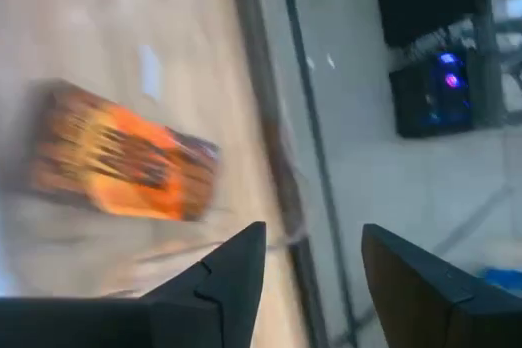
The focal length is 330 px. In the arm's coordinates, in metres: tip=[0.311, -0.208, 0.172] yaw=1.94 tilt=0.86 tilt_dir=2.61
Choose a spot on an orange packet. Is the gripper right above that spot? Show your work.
Orange packet: at (124, 167)
Going straight down, the gripper lands at: (140, 226)
Error right in the image ≈ -0.020 m
Error up in the image ≈ 0.040 m
Image right, in the arm's axes = (cos(yaw), sin(yaw)) = (cos(1.94), sin(1.94)) = (-0.361, 0.933)
Image up, in the arm's axes = (-sin(yaw), cos(yaw)) = (-0.933, -0.361)
Move = error right · image right + error up · image up = -0.020 · (-0.361, 0.933) + 0.040 · (-0.933, -0.361) = (-0.030, -0.033) m
Goal = tip + move = (0.311, -0.208) + (-0.030, -0.033) = (0.281, -0.241) m
Distance to move = √((-0.030)² + (-0.033)²) = 0.045 m
Lined up (within 0.02 m)? 0.045 ≥ 0.02, so no
